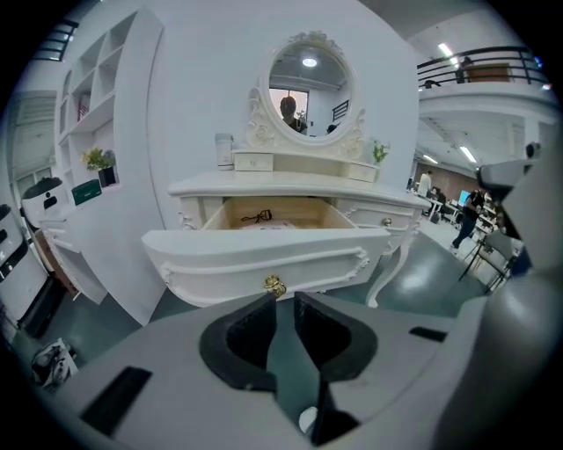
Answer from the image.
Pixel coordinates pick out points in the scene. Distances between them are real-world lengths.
Between the point at 288,220 and the point at 344,214, the distance is 18.5 centimetres.
Taking the point at 288,220 as the reference, the point at 195,148 is farther away by 14.9 centimetres.
Between the point at 172,224 and the point at 344,214, the more distant from the lens is the point at 172,224.
The depth of the point at 263,222 is 41.8 centimetres.
Of the point at 188,138 and the point at 160,214, the one with the larger depth is the point at 160,214.
